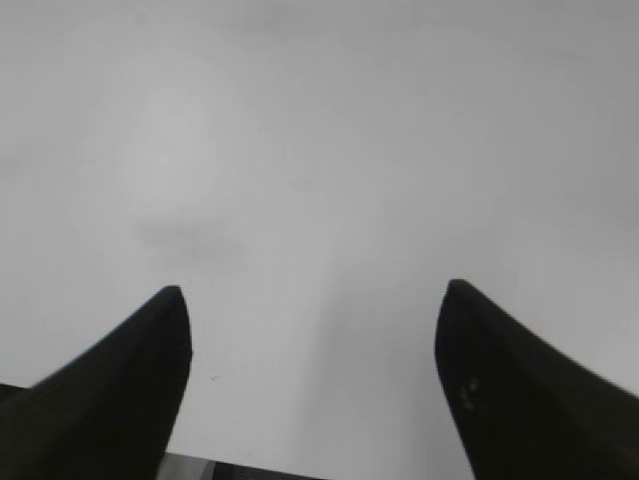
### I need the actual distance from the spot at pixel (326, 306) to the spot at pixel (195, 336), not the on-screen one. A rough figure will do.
I'd say 9 centimetres.

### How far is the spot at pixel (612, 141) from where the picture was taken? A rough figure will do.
Somewhere near 34 centimetres.

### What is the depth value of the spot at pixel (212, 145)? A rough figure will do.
Its depth is about 32 centimetres.

